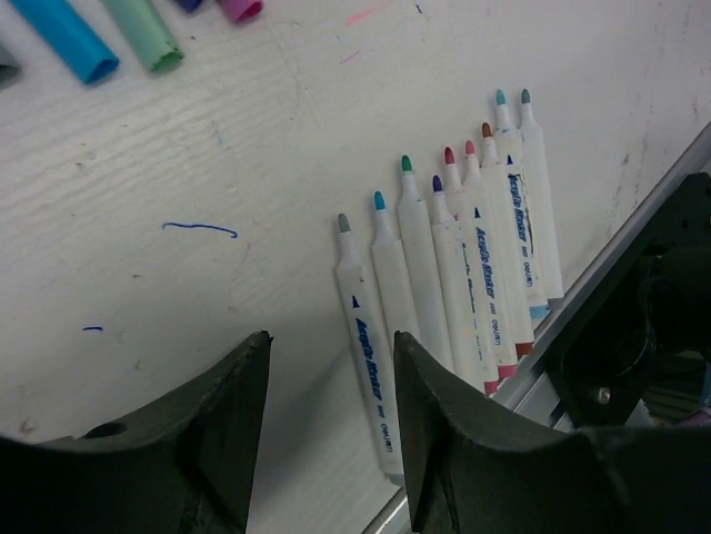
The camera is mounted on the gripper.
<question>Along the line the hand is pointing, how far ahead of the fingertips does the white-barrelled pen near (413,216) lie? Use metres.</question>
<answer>0.058 m.</answer>
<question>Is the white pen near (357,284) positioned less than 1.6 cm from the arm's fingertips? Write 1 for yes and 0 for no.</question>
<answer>0</answer>
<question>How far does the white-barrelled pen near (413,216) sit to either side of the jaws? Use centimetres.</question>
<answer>Right: 3.0 cm.</answer>
